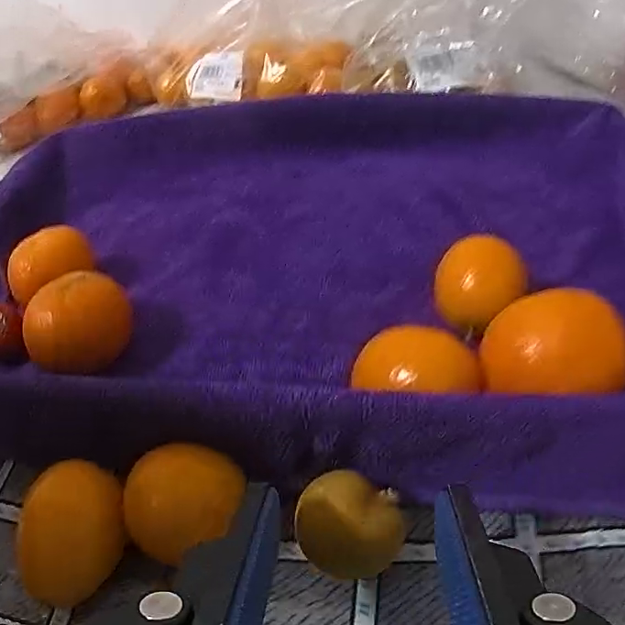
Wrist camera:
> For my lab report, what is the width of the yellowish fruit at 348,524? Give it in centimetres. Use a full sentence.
The physical width of the yellowish fruit at 348,524 comes out to 2.7 centimeters.
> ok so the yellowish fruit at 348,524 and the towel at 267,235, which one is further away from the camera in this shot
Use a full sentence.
Ranking the yellowish fruit at 348,524 and the towel at 267,235 by depth, the farther comes out as the towel.
